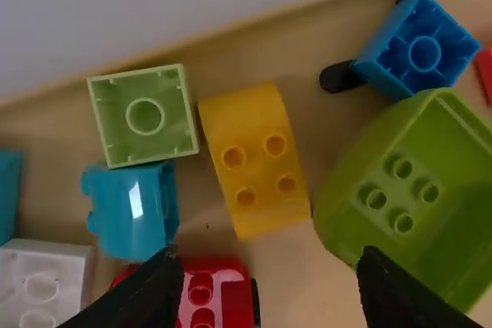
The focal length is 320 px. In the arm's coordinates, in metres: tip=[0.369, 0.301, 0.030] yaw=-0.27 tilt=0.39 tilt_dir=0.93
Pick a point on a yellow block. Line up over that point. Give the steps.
Yellow block: at (258, 160)
Where the gripper would land: (256, 227)
Error right in the picture ≈ 0.001 m
Error up in the picture ≈ 0.026 m
Picture right, in the arm's axes = (cos(yaw), sin(yaw)) = (cos(-0.27), sin(-0.27)) = (0.964, -0.267)
Picture up, in the arm's axes = (-sin(yaw), cos(yaw)) = (0.267, 0.964)
Move = error right × picture right + error up × picture up = 0.001 × (0.964, -0.267) + 0.026 × (0.267, 0.964) = (0.008, 0.025) m
Goal = tip + move = (0.369, 0.301) + (0.008, 0.025) = (0.377, 0.326) m
Length of the move = √(0.008² + 0.025²) = 0.026 m
Lined up before the move (within 0.02 m)? 0.026 ≥ 0.02, so no
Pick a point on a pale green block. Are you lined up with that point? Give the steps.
Pale green block: at (144, 115)
Where the gripper would land: (256, 227)
Error right in the picture ≈ -0.041 m
Error up in the picture ≈ 0.044 m
Picture right, in the arm's axes = (cos(yaw), sin(yaw)) = (cos(-0.27), sin(-0.27)) = (0.964, -0.267)
Picture up, in the arm's axes = (-sin(yaw), cos(yaw)) = (0.267, 0.964)
Move = error right × picture right + error up × picture up = -0.041 × (0.964, -0.267) + 0.044 × (0.267, 0.964) = (-0.028, 0.053) m
Goal = tip + move = (0.369, 0.301) + (-0.028, 0.053) = (0.341, 0.354) m
Length of the move = √((-0.028)² + 0.053²) = 0.060 m
Lined up (within 0.02 m)? 0.060 ≥ 0.02, so no
